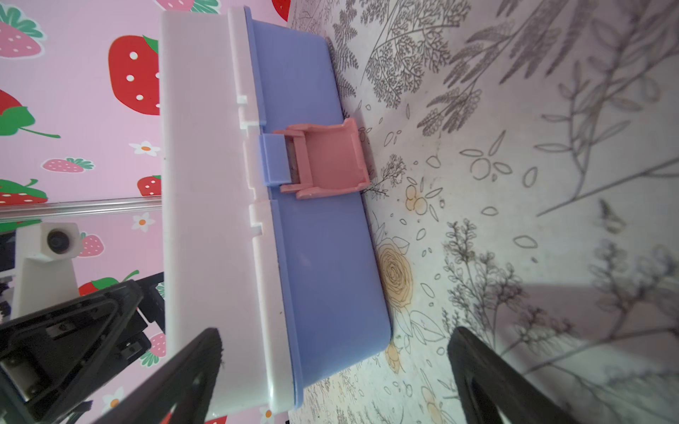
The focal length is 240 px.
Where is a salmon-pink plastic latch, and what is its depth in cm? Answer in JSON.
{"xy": [329, 170], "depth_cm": 16.1}
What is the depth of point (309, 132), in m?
0.163
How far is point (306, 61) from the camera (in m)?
0.189
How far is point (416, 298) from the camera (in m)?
0.135
